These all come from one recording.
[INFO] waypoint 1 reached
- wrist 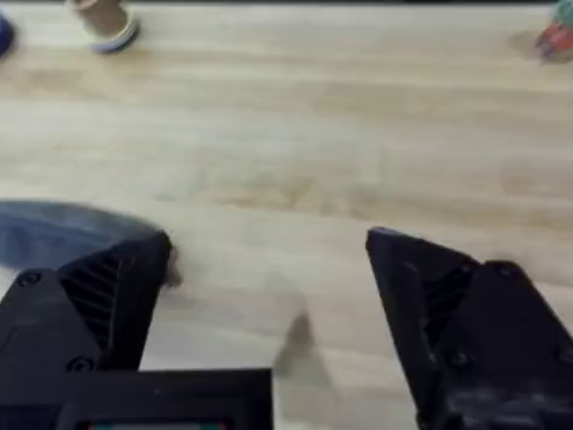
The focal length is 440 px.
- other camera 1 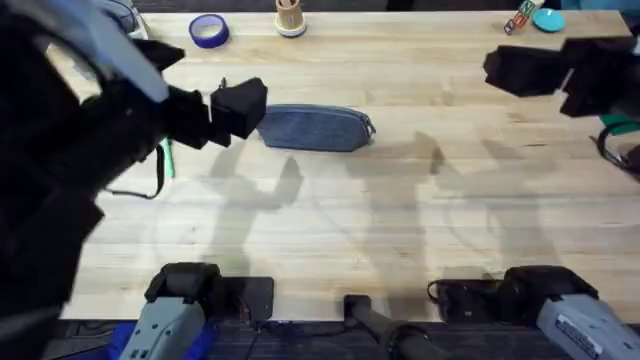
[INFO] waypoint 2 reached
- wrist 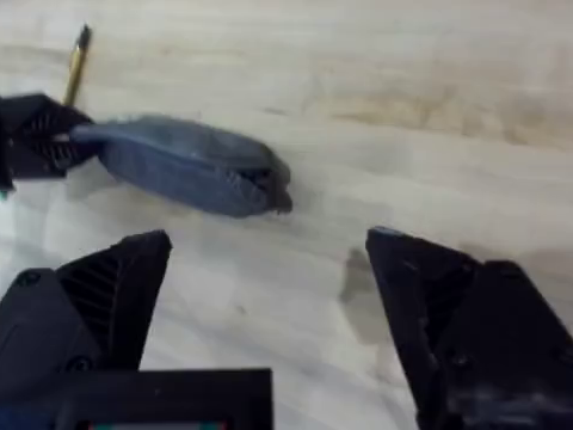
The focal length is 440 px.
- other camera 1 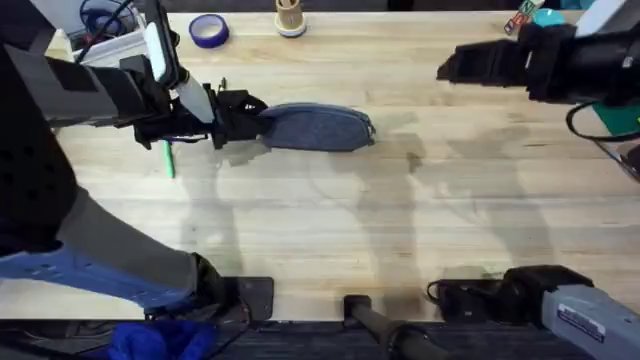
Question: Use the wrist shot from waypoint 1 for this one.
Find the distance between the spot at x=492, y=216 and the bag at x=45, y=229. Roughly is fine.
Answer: Roughly 44 centimeters

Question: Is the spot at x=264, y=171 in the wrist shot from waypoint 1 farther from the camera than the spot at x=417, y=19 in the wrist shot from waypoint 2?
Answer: Yes

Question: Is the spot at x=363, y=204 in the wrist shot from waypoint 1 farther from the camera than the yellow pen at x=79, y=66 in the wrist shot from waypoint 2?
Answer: No

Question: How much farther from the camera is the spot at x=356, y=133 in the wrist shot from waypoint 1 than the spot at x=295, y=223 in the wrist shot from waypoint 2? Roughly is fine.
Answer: 8 centimeters

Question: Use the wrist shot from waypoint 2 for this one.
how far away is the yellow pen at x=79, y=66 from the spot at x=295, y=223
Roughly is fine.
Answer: Roughly 38 centimeters

